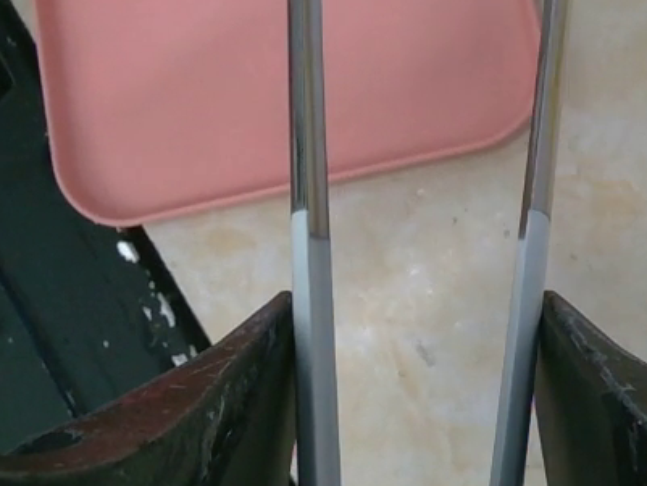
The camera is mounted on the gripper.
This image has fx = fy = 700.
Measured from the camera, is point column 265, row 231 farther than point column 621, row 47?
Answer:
Yes.
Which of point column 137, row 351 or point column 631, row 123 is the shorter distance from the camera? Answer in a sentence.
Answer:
Point column 631, row 123 is in front.
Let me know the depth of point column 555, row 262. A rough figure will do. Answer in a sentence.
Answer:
It's about 28 centimetres away.
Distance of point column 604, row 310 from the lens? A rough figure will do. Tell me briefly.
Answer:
Depth: 27 centimetres.
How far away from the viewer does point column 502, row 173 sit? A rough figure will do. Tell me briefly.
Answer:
Estimated at 28 centimetres.
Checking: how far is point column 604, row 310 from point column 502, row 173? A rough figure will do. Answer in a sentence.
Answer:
They're about 7 centimetres apart.
